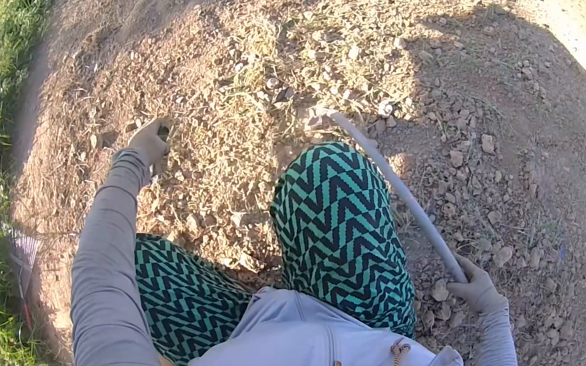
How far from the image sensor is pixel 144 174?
15.63 inches

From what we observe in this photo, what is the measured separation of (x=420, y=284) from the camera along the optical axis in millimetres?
654

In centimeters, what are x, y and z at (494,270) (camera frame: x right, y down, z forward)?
(61.7, 26.6, 62.4)

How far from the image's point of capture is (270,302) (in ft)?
1.206

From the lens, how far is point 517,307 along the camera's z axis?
59.8 cm

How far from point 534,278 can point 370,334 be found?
82.8cm

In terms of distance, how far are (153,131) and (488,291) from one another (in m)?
0.700

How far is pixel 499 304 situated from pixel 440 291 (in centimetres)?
28.6

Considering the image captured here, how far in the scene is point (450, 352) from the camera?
0.177 m

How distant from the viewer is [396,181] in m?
0.555

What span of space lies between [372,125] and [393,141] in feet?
0.258

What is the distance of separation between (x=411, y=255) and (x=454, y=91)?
0.535m

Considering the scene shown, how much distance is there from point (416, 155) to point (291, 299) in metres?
0.554

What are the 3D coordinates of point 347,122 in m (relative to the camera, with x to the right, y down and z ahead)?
(0.137, -0.155, 0.666)

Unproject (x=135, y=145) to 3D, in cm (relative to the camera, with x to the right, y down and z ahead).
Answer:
(-28.6, -7.0, 42.1)

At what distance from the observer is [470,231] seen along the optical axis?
2.090ft

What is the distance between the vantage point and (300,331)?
24.8cm

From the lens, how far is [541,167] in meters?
0.643
